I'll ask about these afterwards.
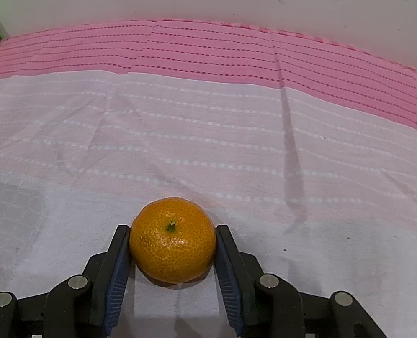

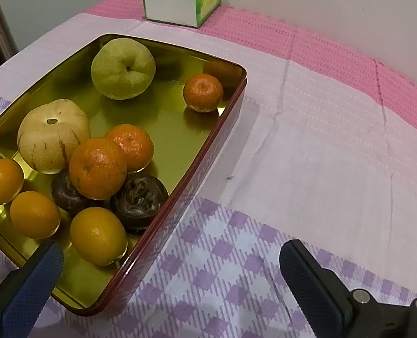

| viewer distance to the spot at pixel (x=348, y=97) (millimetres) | 299 |
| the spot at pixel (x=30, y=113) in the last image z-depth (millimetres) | 174 |
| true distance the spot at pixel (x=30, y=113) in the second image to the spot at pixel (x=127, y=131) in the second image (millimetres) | 89 |
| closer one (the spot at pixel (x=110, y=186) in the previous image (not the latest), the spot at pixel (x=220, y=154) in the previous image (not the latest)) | spot at pixel (x=110, y=186) in the previous image (not the latest) |
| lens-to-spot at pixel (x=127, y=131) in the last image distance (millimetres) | 189 |
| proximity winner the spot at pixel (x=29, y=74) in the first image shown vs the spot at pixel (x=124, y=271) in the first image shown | spot at pixel (x=124, y=271) in the first image shown |
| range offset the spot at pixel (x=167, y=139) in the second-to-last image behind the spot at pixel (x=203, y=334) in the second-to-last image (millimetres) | 73 |
